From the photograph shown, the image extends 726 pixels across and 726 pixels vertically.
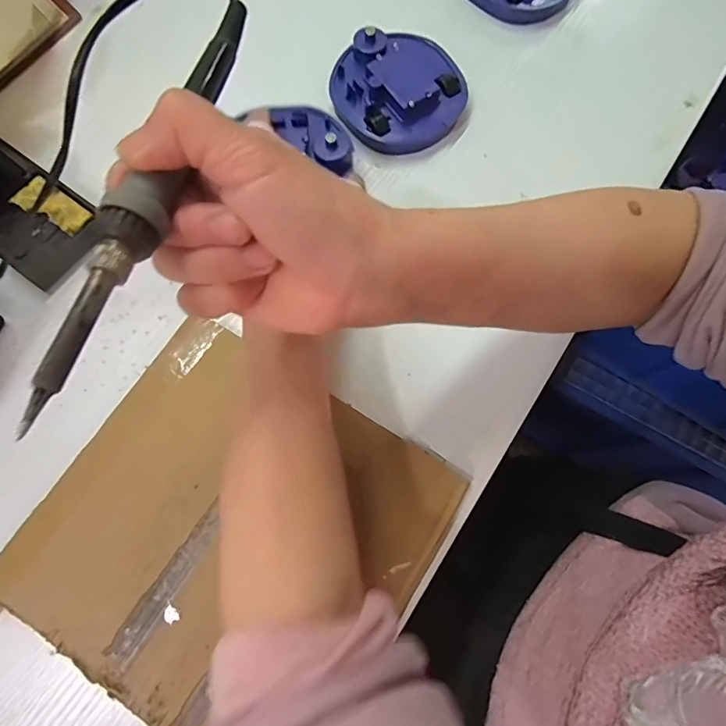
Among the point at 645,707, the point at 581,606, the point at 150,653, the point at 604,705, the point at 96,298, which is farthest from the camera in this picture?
the point at 581,606

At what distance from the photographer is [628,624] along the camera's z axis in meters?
0.248

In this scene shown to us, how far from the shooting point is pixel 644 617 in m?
0.243

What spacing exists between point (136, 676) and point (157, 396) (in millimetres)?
166

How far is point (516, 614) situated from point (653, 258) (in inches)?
11.77

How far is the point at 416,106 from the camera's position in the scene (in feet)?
1.178

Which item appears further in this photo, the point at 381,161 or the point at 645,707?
the point at 381,161

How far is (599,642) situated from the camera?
257mm

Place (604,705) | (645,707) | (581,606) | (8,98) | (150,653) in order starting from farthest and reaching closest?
(8,98) > (581,606) > (150,653) > (604,705) > (645,707)

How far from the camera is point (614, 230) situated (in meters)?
0.228

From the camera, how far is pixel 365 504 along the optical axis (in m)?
0.285

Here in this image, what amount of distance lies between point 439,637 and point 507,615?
0.294 feet

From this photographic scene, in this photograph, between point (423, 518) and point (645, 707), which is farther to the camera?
point (423, 518)

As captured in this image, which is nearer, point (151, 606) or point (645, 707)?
point (645, 707)

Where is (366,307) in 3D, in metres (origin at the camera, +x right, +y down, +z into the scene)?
(0.002, -0.024, 0.191)

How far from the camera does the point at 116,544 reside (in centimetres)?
27.3

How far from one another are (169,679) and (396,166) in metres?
0.387

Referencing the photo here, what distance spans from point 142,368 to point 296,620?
0.699 feet

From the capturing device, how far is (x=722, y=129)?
492mm

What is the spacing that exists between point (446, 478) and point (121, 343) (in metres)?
0.248

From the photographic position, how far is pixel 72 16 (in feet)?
1.321

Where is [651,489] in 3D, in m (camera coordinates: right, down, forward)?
(0.246, 0.108, 0.380)

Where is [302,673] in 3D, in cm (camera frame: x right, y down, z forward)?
(-2.2, 11.4, 16.3)
